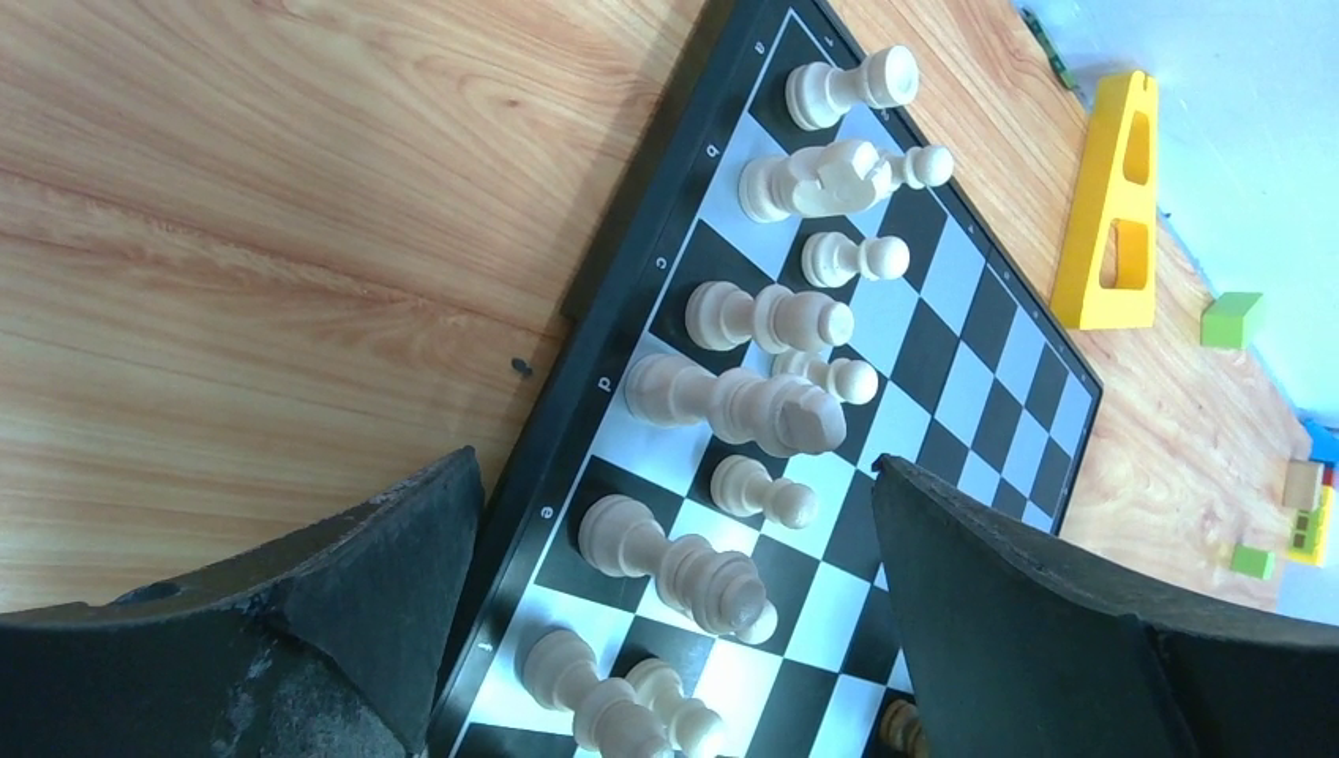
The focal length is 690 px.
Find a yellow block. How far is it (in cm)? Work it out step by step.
Position in the image: (1118, 166)
Opposite edges: (1102, 328), (1108, 77)
Size in the image = √((1108 − 1102)² + (328 − 77)²) = 251 px
Physical size ≈ 12.2 cm
Distance = focal length × physical size ÷ size in the image = 690 × 12.2 ÷ 251 = 33.5 cm
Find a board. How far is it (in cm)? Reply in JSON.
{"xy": [982, 409], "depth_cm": 26.8}
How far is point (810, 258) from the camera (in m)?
0.190
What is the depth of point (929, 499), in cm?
11.4
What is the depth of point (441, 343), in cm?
15.0
